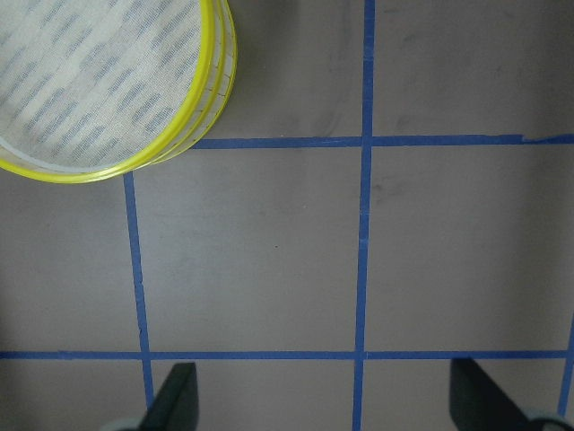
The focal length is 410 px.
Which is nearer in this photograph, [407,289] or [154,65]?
[154,65]

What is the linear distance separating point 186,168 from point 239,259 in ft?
0.364

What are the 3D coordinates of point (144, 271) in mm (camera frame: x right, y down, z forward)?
(-161, 64, 451)

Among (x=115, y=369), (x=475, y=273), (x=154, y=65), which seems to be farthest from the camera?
(x=115, y=369)

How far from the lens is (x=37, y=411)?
0.497 metres

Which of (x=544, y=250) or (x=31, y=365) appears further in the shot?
(x=31, y=365)

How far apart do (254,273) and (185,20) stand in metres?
0.255

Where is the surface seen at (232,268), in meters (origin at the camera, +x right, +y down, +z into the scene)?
(-0.065, 0.061, 0.448)

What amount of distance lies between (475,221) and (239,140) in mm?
258

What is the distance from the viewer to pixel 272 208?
0.432m

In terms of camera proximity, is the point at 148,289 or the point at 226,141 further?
the point at 148,289

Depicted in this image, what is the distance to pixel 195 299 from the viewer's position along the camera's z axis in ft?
1.501

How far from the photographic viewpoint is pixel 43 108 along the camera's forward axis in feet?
1.067

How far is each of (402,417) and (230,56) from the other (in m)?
0.438

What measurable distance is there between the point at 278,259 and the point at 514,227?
24.9 centimetres

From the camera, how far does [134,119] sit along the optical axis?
1.070 ft

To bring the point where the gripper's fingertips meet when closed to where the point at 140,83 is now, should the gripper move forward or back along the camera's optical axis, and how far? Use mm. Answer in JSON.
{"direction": "forward", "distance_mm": 161}

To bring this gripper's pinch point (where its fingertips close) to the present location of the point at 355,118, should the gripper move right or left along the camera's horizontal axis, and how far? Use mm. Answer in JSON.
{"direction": "right", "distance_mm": 51}

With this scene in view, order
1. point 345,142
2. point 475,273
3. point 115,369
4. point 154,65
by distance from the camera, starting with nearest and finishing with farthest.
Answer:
point 154,65 → point 345,142 → point 475,273 → point 115,369

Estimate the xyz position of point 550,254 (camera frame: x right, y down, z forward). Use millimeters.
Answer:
(273, 44, 438)

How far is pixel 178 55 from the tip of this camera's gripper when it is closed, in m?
0.257

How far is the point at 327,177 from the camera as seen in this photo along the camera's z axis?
0.423m

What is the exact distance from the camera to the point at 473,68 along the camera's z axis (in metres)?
0.395

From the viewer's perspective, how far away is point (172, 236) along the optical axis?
1.447 feet

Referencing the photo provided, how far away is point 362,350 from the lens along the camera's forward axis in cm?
46.8

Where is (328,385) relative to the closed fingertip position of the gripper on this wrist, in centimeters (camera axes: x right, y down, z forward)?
(3.1, 14.0, 32.0)

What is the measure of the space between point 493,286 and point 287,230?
23.1 centimetres
